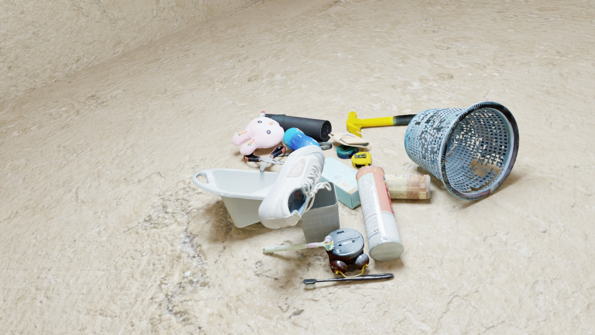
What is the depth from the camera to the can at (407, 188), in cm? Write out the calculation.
Opposite edges: (386, 186), (430, 186)
True size across the line of sight ~ 10.5 cm
Size in pixels = 430 - 386 = 44 px
Focal length ~ 430 px
Distance = focal length * true size / size in pixels = 430 * 10.5 / 44 = 102.6 cm
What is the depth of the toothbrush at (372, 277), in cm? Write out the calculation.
Opposite edges: (305, 284), (394, 275)
True size across the line of sight ~ 17.9 cm
Size in pixels = sqrt((394 - 305)**2 + (284 - 275)**2) = 89 px
Distance = focal length * true size / size in pixels = 430 * 17.9 / 89 = 86.5 cm
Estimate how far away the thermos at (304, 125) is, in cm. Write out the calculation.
Opposite edges: (264, 115), (331, 125)
True size across the line of sight ~ 21.9 cm
Size in pixels = sqrt((331 - 264)**2 + (125 - 115)**2) = 68 px
Distance = focal length * true size / size in pixels = 430 * 21.9 / 68 = 138.5 cm
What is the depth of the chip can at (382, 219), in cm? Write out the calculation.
Opposite edges: (372, 165), (387, 260)
True size across the line of sight ~ 21.1 cm
Size in pixels = sqrt((387 - 372)**2 + (260 - 165)**2) = 96 px
Distance = focal length * true size / size in pixels = 430 * 21.1 / 96 = 94.5 cm
